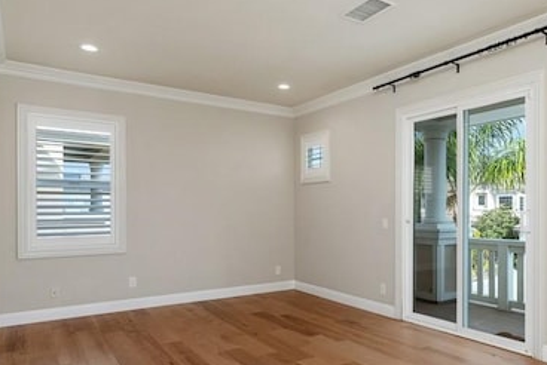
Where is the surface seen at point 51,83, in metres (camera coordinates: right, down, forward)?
(-2.32, -1.04, 5.18)

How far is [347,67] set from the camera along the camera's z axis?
15.3 feet

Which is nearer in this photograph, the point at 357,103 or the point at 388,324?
the point at 388,324

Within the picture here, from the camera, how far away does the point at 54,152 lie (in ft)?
16.8

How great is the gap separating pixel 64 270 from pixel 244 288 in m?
2.15

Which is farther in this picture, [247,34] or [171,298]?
[171,298]

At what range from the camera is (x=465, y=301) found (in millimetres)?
3848

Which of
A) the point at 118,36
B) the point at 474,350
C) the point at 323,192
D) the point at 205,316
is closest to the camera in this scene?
the point at 474,350

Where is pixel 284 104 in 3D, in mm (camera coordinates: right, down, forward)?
(199, -1104, 6376)

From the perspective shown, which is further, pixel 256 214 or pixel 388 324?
pixel 256 214

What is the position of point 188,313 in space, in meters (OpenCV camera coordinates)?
(-0.94, 1.52, 5.09)

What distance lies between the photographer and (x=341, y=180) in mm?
5545

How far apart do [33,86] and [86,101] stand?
50 centimetres

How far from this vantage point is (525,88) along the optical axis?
3351 millimetres

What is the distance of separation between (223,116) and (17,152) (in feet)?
7.66

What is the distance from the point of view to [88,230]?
17.2 feet

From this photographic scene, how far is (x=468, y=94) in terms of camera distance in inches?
152

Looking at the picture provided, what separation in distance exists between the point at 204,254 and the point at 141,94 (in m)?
2.12

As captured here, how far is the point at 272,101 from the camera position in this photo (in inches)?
245

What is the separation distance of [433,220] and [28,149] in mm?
4288

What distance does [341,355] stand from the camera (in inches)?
137

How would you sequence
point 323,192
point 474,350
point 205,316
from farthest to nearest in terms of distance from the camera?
point 323,192
point 205,316
point 474,350

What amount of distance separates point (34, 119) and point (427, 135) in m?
4.14
